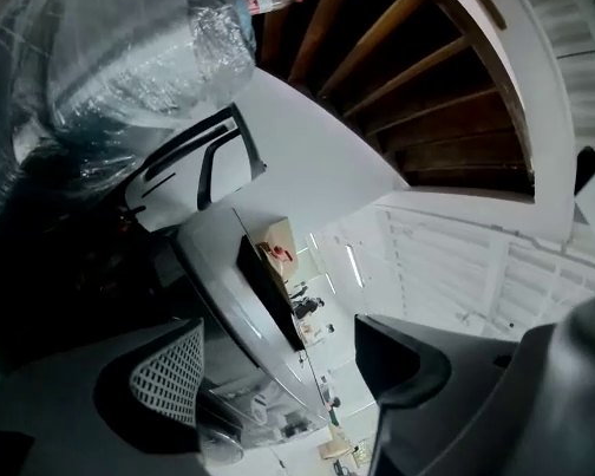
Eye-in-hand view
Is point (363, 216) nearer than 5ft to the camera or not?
No
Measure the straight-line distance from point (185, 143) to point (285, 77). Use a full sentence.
The distance from point (185, 143) to point (285, 77) is 3ft.
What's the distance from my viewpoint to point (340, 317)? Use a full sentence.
The range from the camera to point (340, 317) is 19ft.
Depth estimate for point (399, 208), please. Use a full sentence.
In this image, the depth of point (399, 208) is roughly 6ft.
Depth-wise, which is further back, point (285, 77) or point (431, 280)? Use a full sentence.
Between point (285, 77) and point (431, 280), the greater distance from the camera belongs to point (431, 280).
